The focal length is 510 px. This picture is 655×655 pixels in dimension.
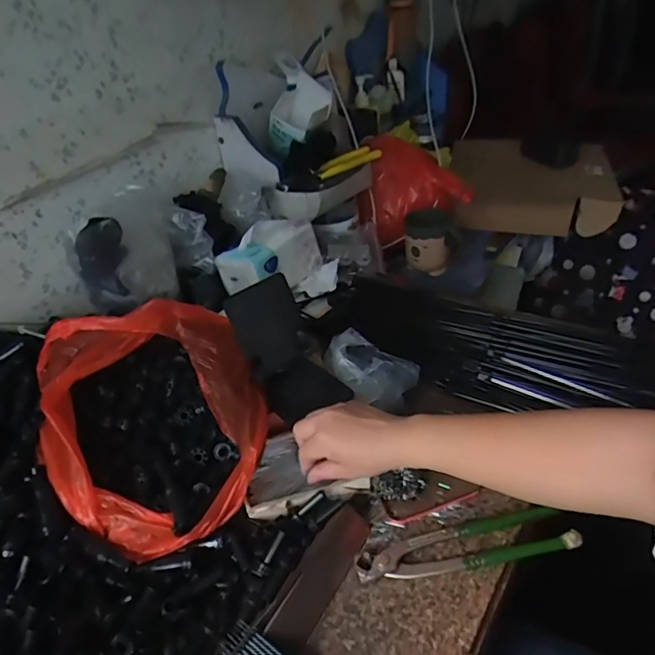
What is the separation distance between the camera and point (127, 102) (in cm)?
74.2

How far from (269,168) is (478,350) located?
48.5 cm

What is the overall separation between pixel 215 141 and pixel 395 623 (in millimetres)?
791

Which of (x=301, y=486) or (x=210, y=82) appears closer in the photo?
(x=301, y=486)

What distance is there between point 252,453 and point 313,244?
1.402 ft

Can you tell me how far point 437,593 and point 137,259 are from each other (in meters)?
0.54

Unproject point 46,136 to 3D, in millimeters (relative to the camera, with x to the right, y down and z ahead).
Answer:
(-370, -252, 668)

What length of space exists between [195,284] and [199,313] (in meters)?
0.21

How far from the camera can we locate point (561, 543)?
1.475 feet

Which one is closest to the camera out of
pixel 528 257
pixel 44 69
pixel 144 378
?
pixel 144 378

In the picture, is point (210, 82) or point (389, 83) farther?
point (389, 83)

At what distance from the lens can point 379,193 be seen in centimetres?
92.6

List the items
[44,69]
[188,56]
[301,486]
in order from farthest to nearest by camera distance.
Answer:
[188,56] → [44,69] → [301,486]

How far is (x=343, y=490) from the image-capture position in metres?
0.50

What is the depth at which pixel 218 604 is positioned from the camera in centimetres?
43.9

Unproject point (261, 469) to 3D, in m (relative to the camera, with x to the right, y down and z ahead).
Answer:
(-0.069, 0.148, 0.529)

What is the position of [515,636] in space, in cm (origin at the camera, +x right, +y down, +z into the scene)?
(20.6, 33.9, 55.7)

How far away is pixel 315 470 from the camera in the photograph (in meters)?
0.49

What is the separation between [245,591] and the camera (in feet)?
1.45

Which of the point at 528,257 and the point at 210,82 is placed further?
the point at 528,257

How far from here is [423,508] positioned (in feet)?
1.63

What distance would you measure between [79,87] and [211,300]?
340 mm

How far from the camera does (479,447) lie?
1.371 feet
